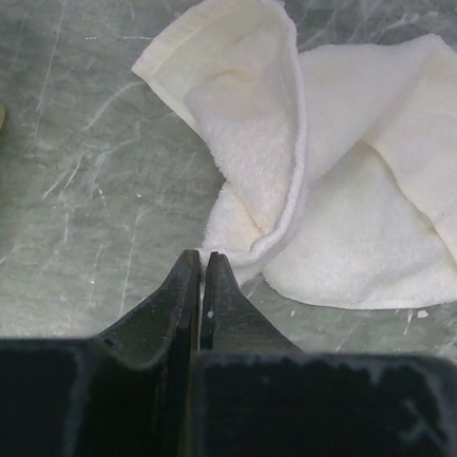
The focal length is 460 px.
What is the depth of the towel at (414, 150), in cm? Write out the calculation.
Physical span ≈ 19.7 cm
Edges: (365, 308), (447, 46)
Apparent span = √((447 - 365)² + (308 - 46)²) = 275 px
Distance from the camera = focal length × physical span / apparent span = 460 × 19.7 / 275 = 33.0 cm
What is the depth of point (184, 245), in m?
0.33
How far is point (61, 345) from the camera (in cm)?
3.5
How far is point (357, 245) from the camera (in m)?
0.33
